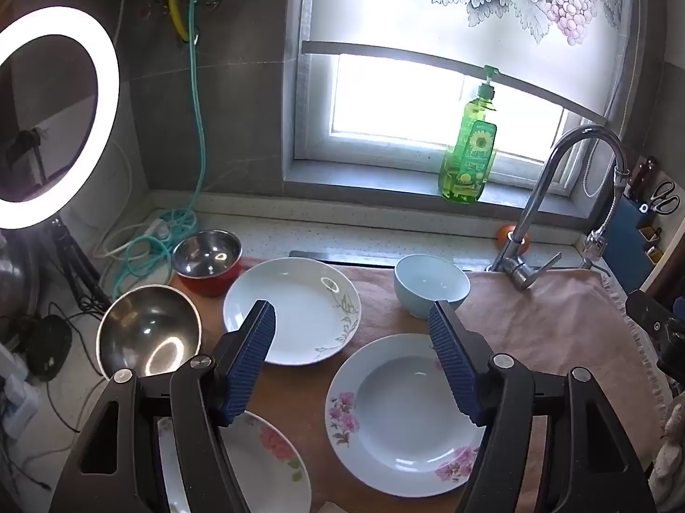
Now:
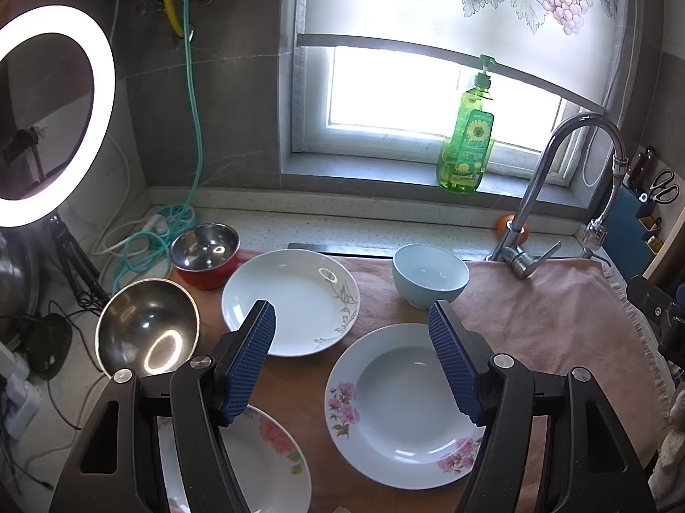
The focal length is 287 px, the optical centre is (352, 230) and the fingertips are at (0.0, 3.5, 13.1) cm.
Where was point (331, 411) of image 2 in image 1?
[331, 420]
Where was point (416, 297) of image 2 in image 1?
[417, 307]
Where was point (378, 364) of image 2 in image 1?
[379, 373]
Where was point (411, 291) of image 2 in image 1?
[412, 301]
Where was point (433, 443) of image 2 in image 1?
[432, 451]
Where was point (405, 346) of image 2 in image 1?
[406, 356]
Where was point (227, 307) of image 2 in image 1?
[229, 315]
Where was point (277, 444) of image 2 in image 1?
[278, 452]
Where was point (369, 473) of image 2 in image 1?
[369, 481]
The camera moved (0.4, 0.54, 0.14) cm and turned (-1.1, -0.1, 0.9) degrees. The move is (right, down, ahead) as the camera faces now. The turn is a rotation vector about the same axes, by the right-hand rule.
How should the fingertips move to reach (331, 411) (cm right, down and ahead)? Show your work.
In image 1: (331, 420)
Lens distortion: too large to triangulate
Depth ≈ 24.7 cm
Right of the camera ≈ -2.1 cm
Down from the camera ≈ 18.3 cm
From the fingertips = (right, down, depth) - fingertips = (-2.1, 18.3, 24.7) - (0.0, 3.5, 13.1) = (-2.1, 14.8, 11.6) cm
Between the fingers? no
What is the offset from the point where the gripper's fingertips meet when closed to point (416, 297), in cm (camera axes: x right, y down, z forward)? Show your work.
In image 1: (417, 307)
Lens distortion: small
Without the rotation = (417, 307) rotated by (1.1, 0.1, -0.9) degrees = (418, 300)
Disparity in y = 300 - 297 = 3 px, too small to triangulate
Depth ≈ 35.3 cm
Right of the camera ≈ 8.1 cm
Down from the camera ≈ 8.6 cm
From the fingertips = (right, down, depth) - fingertips = (8.1, 8.6, 35.3) - (0.0, 3.5, 13.1) = (8.1, 5.1, 22.2) cm
Between the fingers? no
